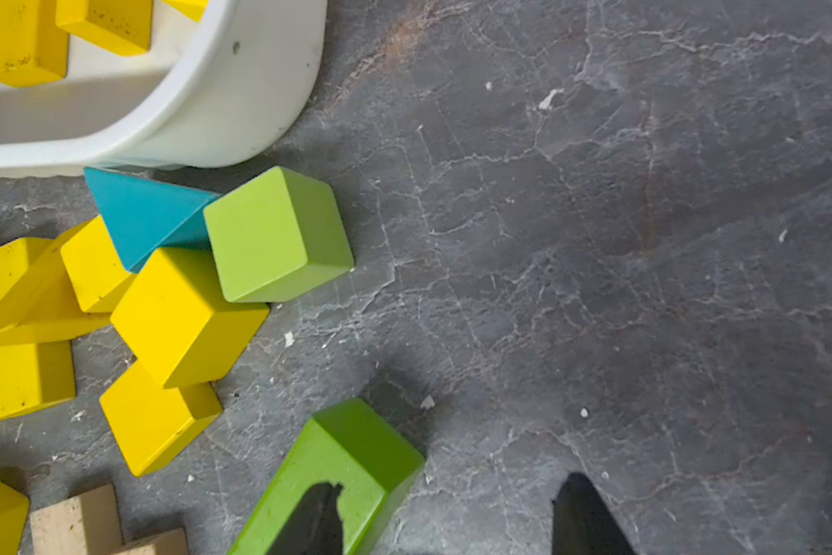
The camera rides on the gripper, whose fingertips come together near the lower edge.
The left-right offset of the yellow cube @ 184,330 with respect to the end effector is 79 millimetres to the left.
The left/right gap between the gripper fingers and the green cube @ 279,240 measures 48 millimetres to the left.
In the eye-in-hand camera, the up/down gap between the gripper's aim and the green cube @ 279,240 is 8 millimetres up.
